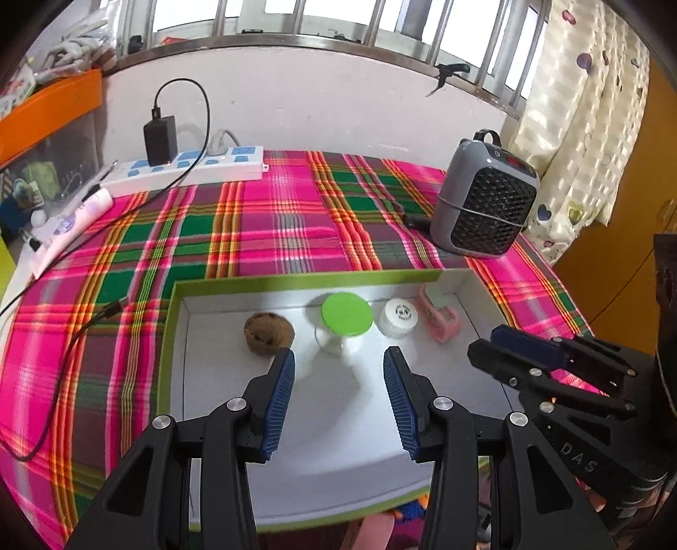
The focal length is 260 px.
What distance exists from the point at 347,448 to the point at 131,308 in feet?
0.63

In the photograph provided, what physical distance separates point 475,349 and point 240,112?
0.50 meters

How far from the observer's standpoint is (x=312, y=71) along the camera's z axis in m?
0.34

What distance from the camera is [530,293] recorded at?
0.888 ft

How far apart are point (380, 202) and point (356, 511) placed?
32.7 cm

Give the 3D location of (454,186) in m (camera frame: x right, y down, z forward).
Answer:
(0.115, -0.100, 0.226)

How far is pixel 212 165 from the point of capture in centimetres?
28.4

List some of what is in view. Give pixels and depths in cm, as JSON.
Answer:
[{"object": "green-lidded jar", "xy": [345, 321], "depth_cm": 15.8}, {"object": "brown ball", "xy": [268, 334], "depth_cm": 15.0}, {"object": "green-rimmed tray", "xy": [169, 321], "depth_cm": 13.1}, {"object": "white jar", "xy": [397, 317], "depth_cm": 18.3}, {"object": "pink holder", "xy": [440, 317], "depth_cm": 18.8}]

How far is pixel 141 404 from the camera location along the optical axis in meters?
0.12

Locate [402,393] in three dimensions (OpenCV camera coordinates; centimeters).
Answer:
(2.3, 3.8, 8.7)

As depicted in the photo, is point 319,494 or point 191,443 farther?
point 319,494

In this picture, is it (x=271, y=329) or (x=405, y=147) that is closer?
(x=271, y=329)

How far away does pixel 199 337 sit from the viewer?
0.528ft

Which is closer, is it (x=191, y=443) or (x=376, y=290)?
(x=191, y=443)

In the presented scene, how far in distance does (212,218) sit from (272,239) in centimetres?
7.7

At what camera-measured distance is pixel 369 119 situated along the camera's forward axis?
43.8 cm

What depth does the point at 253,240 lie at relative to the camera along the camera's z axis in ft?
0.77

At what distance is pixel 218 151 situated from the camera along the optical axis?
302mm
